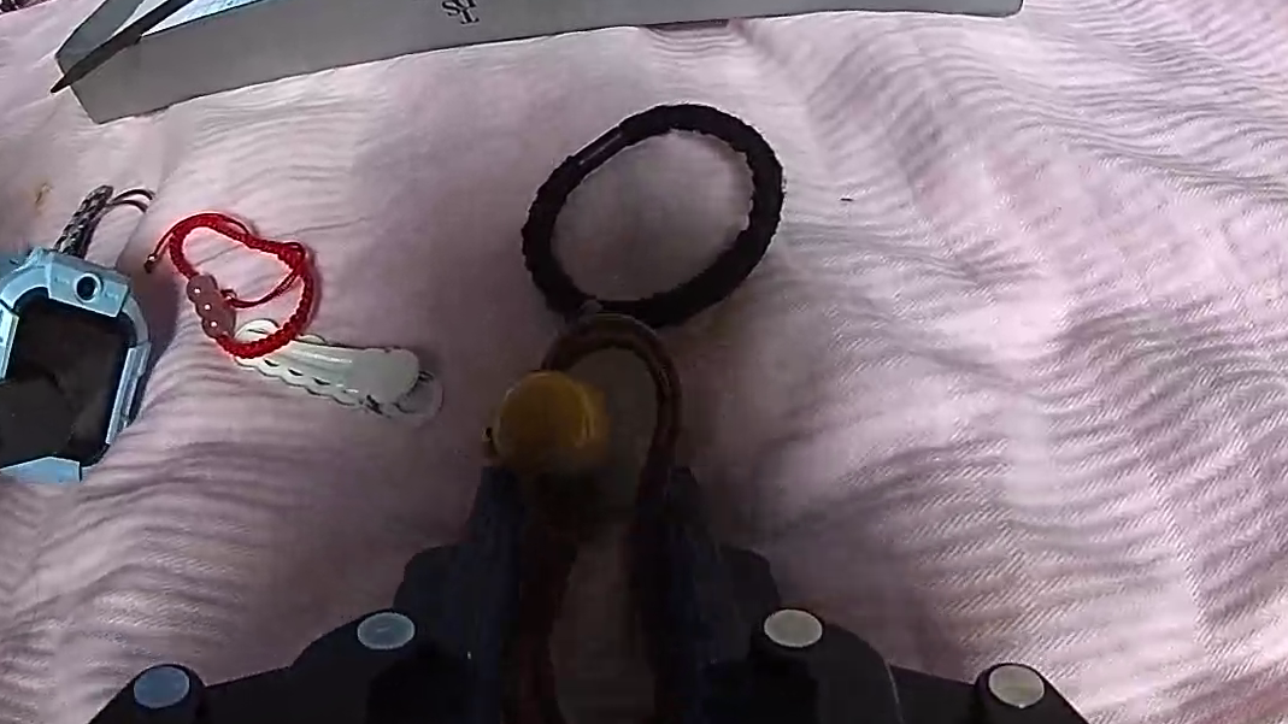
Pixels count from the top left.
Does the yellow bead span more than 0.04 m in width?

No

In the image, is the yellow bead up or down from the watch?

Down

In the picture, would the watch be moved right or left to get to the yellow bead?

Right

